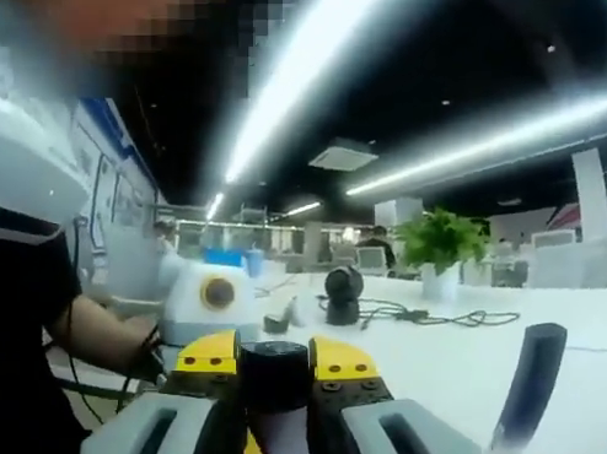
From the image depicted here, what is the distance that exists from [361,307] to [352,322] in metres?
0.185

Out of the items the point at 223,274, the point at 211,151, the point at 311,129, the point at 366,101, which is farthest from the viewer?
the point at 211,151

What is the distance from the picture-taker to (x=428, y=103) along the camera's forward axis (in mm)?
2533

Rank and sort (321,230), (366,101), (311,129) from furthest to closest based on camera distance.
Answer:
(321,230)
(311,129)
(366,101)

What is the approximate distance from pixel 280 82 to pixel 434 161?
8.681 feet

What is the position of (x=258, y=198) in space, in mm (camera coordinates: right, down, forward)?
(-1006, -647, 5790)

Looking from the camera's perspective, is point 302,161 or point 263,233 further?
point 263,233

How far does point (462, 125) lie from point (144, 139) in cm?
452.6

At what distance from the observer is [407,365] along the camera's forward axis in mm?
343

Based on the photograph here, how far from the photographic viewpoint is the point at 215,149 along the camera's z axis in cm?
390.6

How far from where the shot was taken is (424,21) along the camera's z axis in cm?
143.5

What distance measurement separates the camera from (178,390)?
59 millimetres

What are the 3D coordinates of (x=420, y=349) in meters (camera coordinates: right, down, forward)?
(0.212, 0.220, 0.397)

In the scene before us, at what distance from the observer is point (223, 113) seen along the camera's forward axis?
2.920 m

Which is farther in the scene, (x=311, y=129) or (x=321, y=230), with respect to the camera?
(x=321, y=230)

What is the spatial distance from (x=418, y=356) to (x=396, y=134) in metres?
3.469

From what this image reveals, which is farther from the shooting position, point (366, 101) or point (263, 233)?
point (263, 233)

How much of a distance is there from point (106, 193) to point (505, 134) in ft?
16.474

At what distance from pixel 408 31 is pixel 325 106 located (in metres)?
1.438

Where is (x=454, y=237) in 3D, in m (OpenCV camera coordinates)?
(0.483, 0.039, 0.738)

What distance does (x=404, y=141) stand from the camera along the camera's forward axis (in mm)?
3460

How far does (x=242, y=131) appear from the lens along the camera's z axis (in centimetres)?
336.2

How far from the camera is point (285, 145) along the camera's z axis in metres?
3.905
